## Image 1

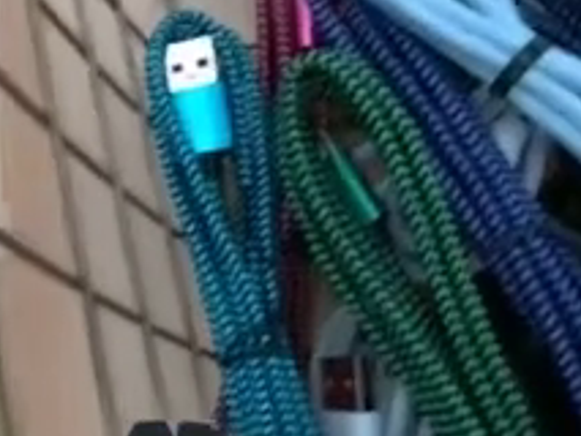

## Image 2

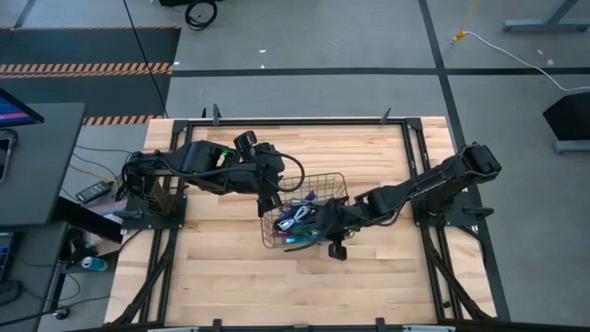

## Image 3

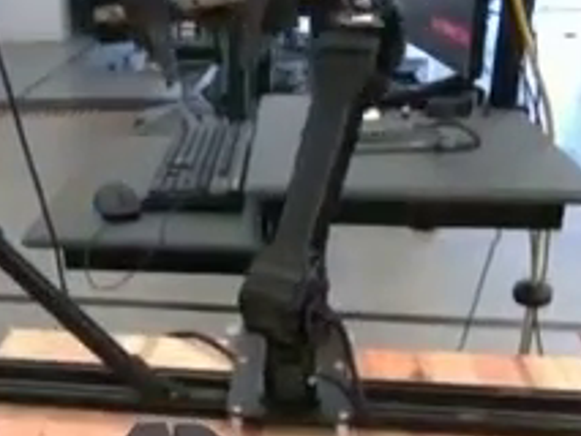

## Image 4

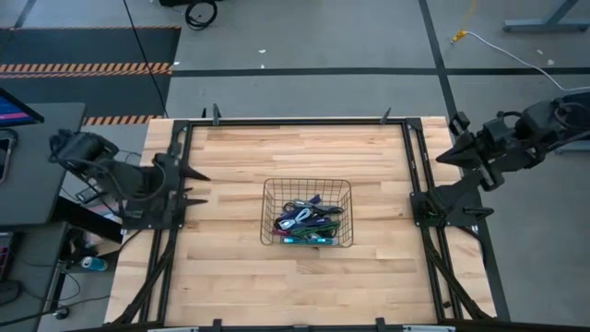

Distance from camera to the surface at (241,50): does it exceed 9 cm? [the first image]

Yes

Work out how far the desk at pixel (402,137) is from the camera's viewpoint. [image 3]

The depth at the desk at pixel (402,137) is 146.3 cm.

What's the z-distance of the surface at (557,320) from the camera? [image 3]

The surface at (557,320) is at a depth of 321.2 cm.

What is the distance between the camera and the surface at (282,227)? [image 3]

From where the picture was taken, the surface at (282,227) is about 91.2 cm away.

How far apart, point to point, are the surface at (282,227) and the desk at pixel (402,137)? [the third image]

The distance from the surface at (282,227) to the desk at pixel (402,137) is 59.2 cm.

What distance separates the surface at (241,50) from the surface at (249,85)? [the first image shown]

Measured point to point, the surface at (241,50) and the surface at (249,85) are 1.0 cm apart.

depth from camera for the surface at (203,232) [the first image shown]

The camera is separated from the surface at (203,232) by 19.7 cm.

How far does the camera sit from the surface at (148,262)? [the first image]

From the lens, the surface at (148,262) is about 23.2 cm away.

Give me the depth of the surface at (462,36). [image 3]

In camera coordinates, the surface at (462,36) has a depth of 120.6 cm.

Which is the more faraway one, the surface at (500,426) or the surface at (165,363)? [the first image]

Between the surface at (500,426) and the surface at (165,363), the more distant from the lens is the surface at (165,363).

